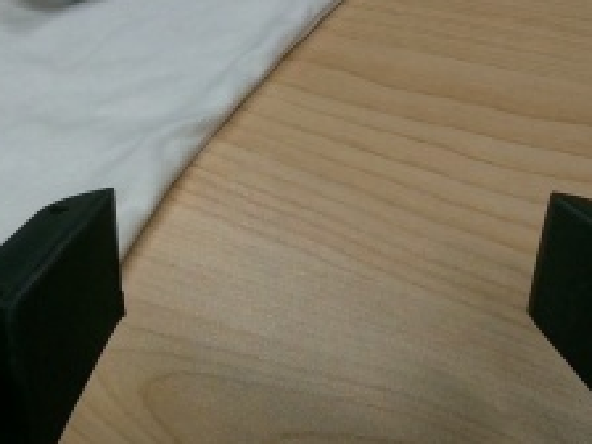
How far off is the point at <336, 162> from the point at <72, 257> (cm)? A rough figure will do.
9 centimeters

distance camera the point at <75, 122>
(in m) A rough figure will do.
0.18 meters

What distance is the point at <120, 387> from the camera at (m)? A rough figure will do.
0.12 meters

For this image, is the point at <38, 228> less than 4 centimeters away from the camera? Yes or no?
no

